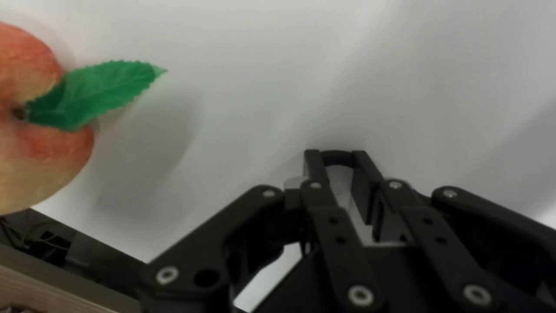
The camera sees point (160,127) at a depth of 15.6 centimeters.
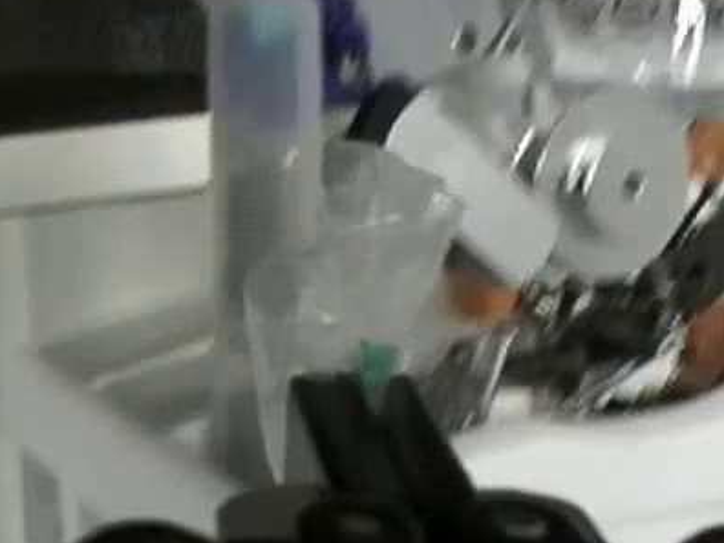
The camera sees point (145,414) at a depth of 31.3 centimeters.
